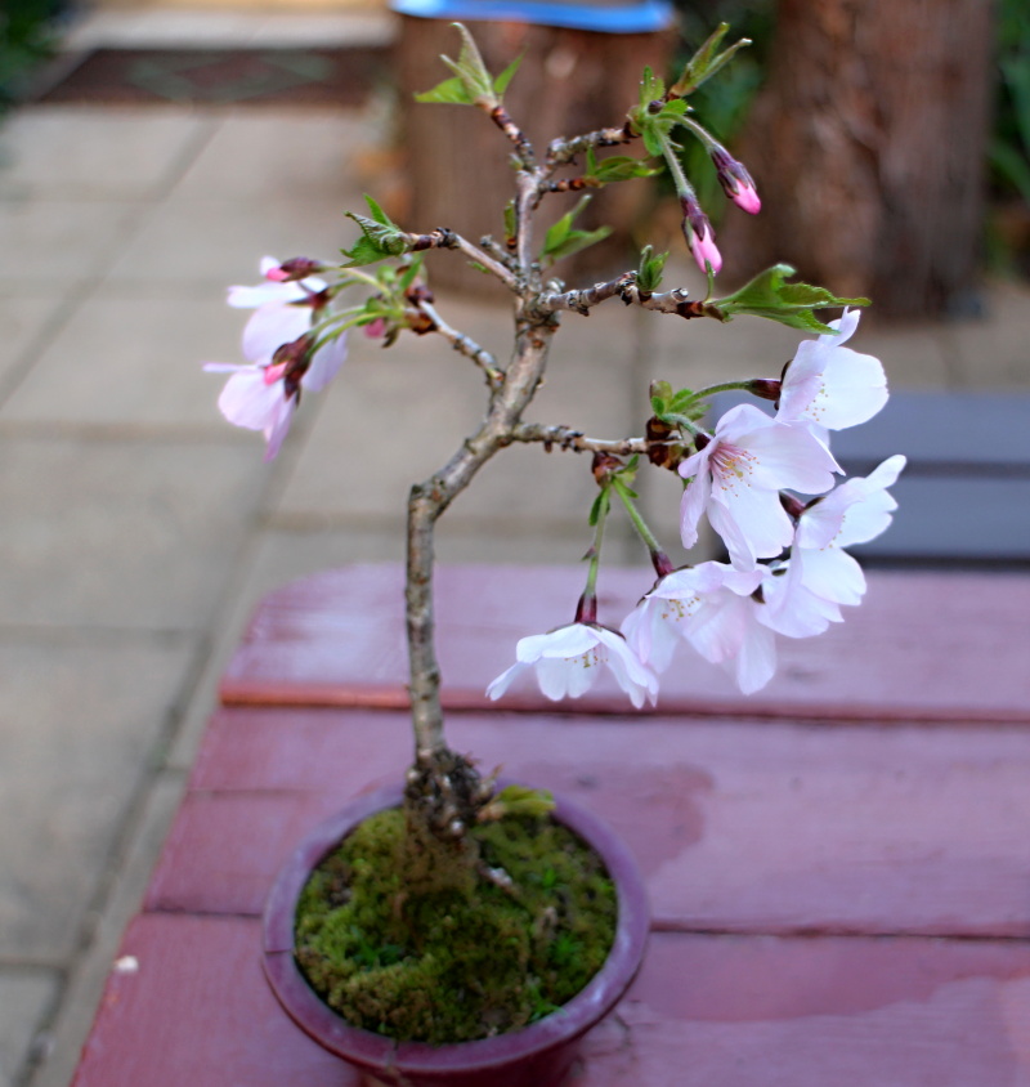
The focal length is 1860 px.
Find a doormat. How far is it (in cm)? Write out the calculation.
Position in the image: (223, 77)
Edges: (35, 98), (388, 72)
Apparent size = sqrt((388 - 35)^2 + (98 - 72)^2) = 354 px
Real size: about 66.6 cm
Depth = focal length * real size / apparent size = 1860 * 66.6 / 354 = 349.9 cm
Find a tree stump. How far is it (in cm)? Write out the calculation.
Position in the image: (541, 111)
Edges: (410, 227), (662, 31)
Apparent size = sqrt((662 - 410)^2 + (227 - 31)^2) = 319 px
Real size: about 41.9 cm
Depth = focal length * real size / apparent size = 1860 * 41.9 / 319 = 244.3 cm
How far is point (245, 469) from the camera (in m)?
2.197
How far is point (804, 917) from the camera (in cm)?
129.4
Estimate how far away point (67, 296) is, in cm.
261.0
